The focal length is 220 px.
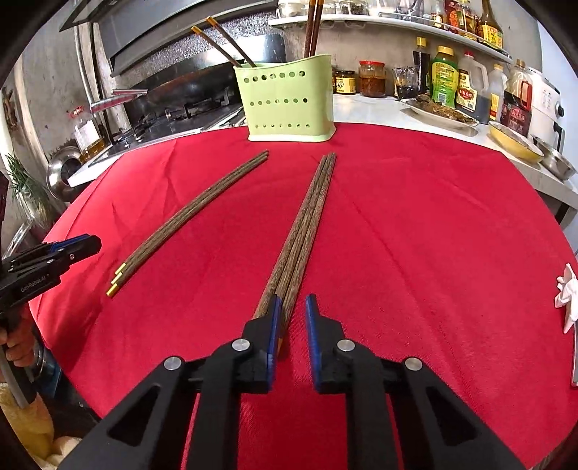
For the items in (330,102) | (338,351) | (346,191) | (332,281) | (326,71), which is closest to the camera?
(338,351)

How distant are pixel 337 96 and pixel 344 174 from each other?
0.542 m

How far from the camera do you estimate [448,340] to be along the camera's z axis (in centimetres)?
10.7

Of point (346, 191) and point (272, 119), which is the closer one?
point (346, 191)

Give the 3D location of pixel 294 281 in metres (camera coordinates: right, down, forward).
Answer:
(0.002, 0.023, 0.148)

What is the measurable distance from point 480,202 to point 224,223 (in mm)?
286

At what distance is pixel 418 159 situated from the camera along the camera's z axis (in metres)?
0.254

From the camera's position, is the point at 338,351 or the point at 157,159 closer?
the point at 338,351

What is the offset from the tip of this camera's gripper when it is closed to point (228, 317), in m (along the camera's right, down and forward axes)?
(-0.043, 0.010, 0.010)

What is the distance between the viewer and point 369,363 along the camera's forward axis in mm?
61

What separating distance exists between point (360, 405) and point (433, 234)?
168 millimetres

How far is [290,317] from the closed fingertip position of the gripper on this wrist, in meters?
0.010

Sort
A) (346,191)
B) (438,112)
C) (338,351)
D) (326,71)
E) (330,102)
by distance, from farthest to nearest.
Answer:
1. (438,112)
2. (330,102)
3. (326,71)
4. (346,191)
5. (338,351)

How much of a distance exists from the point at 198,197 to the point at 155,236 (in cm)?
6.6

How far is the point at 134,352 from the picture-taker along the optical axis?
0.123 meters

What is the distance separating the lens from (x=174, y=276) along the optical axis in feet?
0.552

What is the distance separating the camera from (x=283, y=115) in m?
0.293

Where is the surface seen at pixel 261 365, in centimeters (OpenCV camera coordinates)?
(-1.0, 3.8, 6.5)

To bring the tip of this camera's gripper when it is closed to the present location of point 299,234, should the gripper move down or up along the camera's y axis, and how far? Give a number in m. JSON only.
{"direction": "up", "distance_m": 0.047}

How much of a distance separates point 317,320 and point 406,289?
8.2 cm

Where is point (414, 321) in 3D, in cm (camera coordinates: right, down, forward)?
(7.8, 4.7, 12.1)

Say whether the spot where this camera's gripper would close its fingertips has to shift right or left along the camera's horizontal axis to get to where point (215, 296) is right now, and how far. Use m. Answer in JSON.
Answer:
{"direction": "left", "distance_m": 0.056}

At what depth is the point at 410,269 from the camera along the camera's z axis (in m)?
0.147

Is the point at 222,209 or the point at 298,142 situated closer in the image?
the point at 222,209

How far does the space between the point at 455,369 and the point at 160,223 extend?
0.971ft

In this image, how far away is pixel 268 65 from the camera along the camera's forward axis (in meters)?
0.290

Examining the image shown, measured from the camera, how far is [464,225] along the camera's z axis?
0.167m
